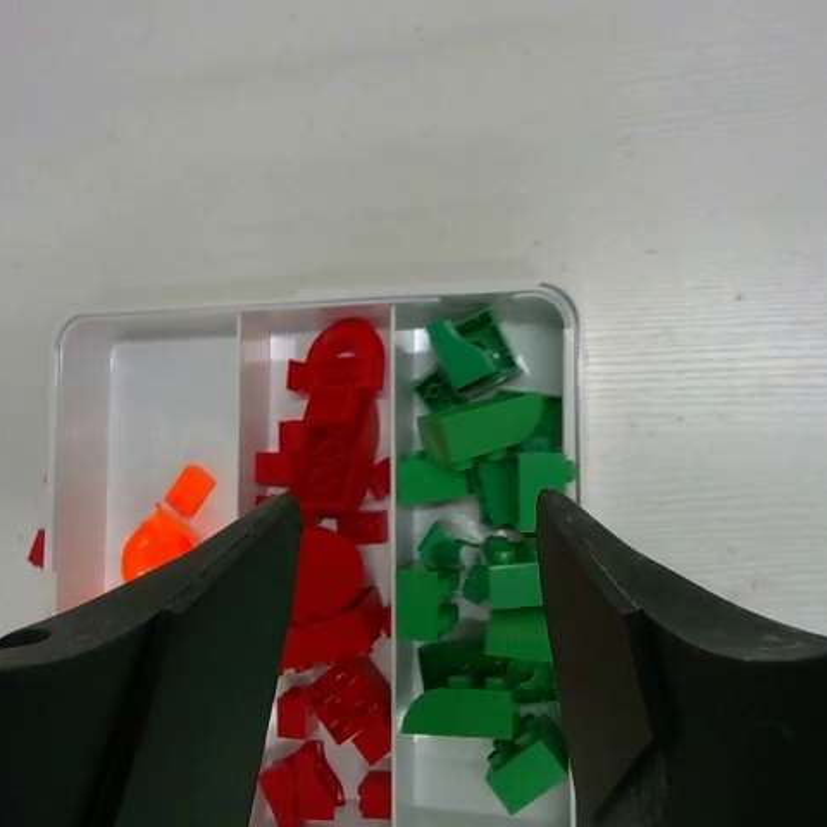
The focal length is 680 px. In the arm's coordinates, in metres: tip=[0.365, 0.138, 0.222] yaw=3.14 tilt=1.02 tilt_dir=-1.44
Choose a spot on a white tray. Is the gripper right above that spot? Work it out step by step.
White tray: pixel (159, 391)
Where the gripper would land: (508, 507)
Offset right in the image: about -0.196 m
Offset up in the image: about 0.067 m
Image right, in the arm's axes = (cos(yaw), sin(yaw)) = (cos(3.14), sin(3.14)) = (-1.000, 0.002)
Image up, in the arm's axes = (-sin(yaw), cos(yaw)) = (-0.002, -1.000)
Move = offset right * image right + offset up * image up = -0.196 * (-1.000, 0.002) + 0.067 * (-0.002, -1.000) = (0.196, -0.067) m
New position = tip + move = (0.365, 0.138) + (0.196, -0.067) = (0.561, 0.071) m
Distance to move = sqrt(0.196^2 + (-0.067)^2) = 0.207 m
Lined up (within 0.02 m)? 0.207 >= 0.02, so no
